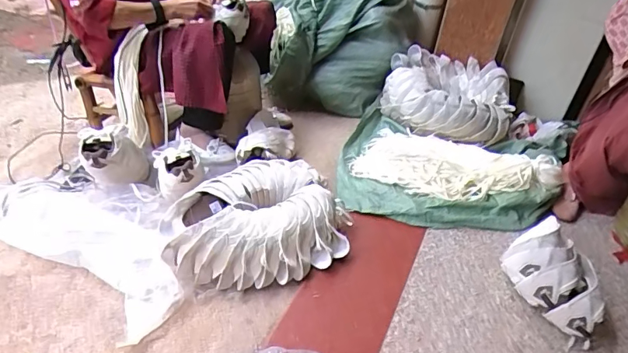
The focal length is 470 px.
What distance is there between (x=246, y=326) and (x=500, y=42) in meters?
1.245

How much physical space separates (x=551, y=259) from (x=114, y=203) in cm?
113.6

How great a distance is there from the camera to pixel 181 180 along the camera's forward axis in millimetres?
1336

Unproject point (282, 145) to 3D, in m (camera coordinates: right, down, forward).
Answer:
(-0.103, -0.101, 1.531)

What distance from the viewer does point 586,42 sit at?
1.513 metres

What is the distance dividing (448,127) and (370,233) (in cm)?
48.0

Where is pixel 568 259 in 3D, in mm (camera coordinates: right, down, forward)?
(558, 181, 1022)

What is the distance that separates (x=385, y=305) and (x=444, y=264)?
0.209 meters

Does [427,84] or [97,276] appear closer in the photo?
[97,276]

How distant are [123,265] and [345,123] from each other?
0.913 metres

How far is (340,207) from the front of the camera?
1.262 m

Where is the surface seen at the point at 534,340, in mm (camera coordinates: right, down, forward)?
(484, 360, 1026)

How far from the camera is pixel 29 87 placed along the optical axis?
7.272ft

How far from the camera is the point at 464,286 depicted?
3.705ft

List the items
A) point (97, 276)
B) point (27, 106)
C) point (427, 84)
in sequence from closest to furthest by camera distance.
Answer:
1. point (97, 276)
2. point (427, 84)
3. point (27, 106)

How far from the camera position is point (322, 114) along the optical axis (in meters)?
1.854

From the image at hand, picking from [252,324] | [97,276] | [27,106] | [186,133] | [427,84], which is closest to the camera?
[252,324]

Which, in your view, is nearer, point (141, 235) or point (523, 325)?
point (523, 325)

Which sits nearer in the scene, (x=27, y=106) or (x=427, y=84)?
(x=427, y=84)

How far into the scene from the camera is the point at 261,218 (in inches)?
45.03

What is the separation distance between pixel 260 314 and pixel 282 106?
3.710ft

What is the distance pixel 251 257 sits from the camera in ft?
3.585

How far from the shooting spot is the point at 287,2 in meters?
1.818
